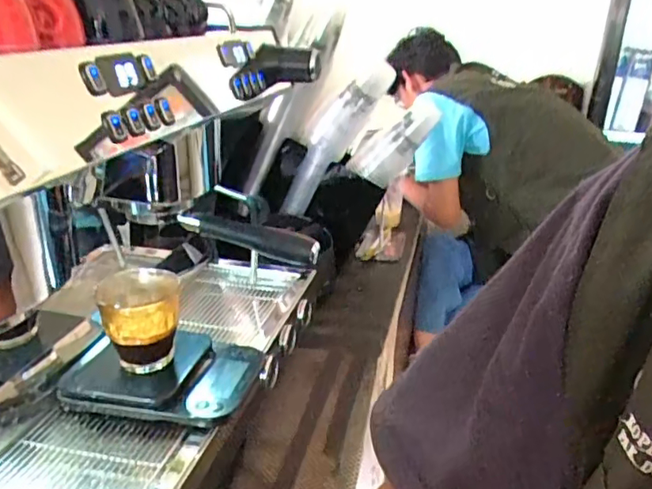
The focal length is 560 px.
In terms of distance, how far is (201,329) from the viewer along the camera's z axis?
2.454 ft

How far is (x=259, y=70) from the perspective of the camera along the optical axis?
0.676 metres

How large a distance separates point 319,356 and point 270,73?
18.02 inches

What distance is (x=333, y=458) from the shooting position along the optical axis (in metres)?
0.706

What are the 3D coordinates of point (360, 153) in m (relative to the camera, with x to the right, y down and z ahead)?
(0.069, -0.182, 1.117)

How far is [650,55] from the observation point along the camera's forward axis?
5.378 feet

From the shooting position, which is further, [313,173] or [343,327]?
[313,173]

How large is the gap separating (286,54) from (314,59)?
5.4 cm

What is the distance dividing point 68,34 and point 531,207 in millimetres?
1329

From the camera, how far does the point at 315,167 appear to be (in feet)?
3.786

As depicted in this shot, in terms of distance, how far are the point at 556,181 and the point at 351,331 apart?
2.817 feet

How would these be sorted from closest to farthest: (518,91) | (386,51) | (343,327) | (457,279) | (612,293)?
1. (612,293)
2. (343,327)
3. (518,91)
4. (386,51)
5. (457,279)

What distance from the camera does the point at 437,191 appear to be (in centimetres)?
141.2

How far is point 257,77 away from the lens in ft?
2.226

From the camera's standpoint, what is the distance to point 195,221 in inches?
24.40

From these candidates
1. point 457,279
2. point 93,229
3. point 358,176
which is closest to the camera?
point 93,229

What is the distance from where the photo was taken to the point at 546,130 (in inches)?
58.44

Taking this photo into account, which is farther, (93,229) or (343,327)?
(343,327)

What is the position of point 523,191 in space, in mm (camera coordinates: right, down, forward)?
(546, -148, 1515)

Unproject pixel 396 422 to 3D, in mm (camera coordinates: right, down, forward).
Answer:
(48, 121, 379)

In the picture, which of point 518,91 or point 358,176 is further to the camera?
point 518,91

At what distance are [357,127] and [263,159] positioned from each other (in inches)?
9.08

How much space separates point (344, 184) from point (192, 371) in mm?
626
